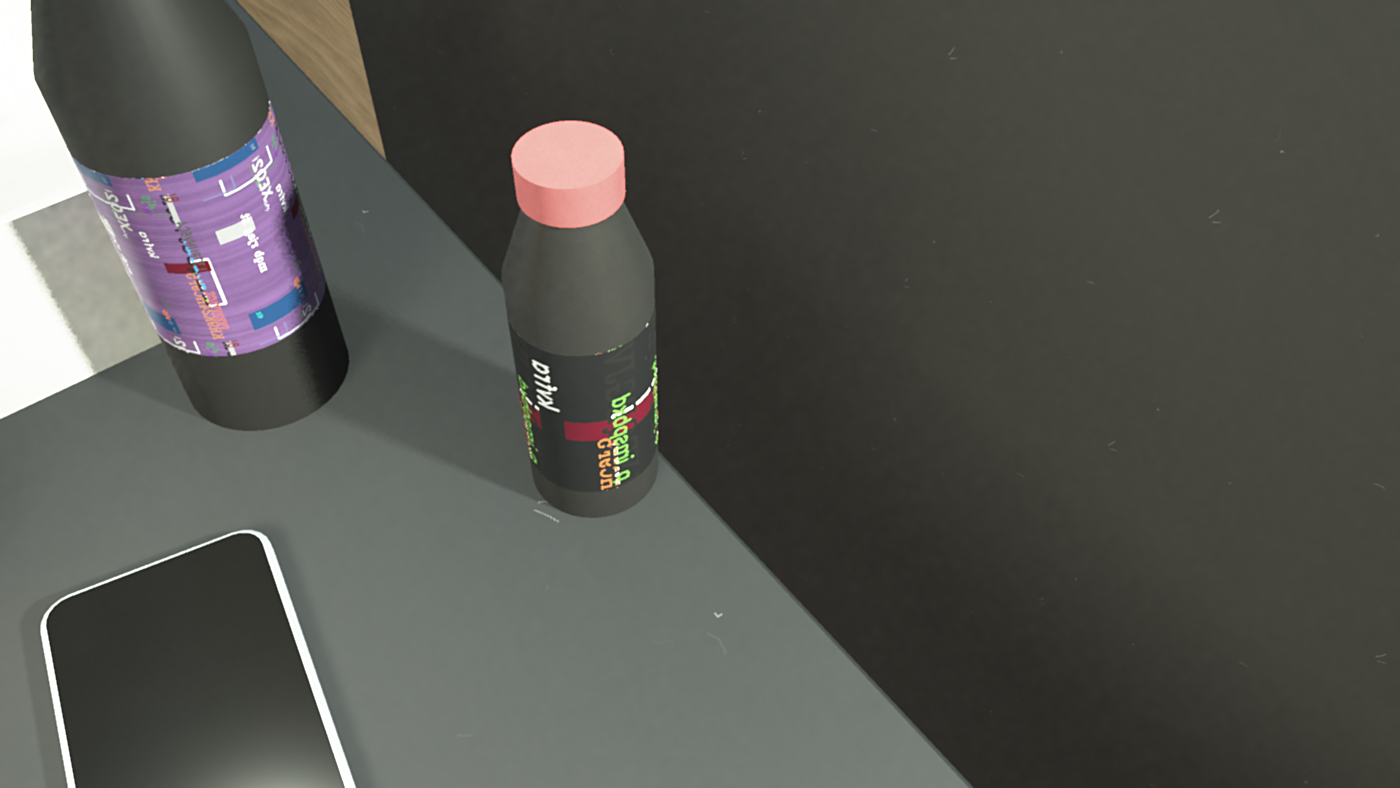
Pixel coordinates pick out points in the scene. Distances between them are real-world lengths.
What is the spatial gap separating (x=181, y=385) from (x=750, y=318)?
1.712ft

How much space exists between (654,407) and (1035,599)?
1.522 ft

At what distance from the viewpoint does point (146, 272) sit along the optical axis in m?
0.364

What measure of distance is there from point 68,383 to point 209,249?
0.121 m

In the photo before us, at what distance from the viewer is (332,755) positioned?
330 millimetres

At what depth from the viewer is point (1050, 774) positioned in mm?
843

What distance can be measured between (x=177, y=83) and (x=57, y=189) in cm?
23.2

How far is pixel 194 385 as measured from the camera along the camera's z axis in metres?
0.406

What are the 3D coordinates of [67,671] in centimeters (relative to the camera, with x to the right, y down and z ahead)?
(-19.1, 8.4, 34.6)

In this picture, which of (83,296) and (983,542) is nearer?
(83,296)

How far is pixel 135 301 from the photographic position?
0.430 meters

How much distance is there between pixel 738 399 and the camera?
97.8cm

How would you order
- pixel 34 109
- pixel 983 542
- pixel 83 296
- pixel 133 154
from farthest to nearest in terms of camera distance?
1. pixel 983 542
2. pixel 34 109
3. pixel 83 296
4. pixel 133 154

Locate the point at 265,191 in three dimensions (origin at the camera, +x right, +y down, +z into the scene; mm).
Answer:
(-136, -63, 359)

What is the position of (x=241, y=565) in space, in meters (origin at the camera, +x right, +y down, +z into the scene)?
(-0.149, 0.056, 0.372)

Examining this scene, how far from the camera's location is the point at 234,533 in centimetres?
38.0

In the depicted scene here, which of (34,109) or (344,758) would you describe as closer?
(344,758)

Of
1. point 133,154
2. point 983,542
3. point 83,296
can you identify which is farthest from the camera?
point 983,542

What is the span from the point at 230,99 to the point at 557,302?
0.373ft

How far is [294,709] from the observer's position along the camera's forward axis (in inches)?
13.35

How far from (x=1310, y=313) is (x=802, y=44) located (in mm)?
331

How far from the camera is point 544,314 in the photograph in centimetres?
32.5
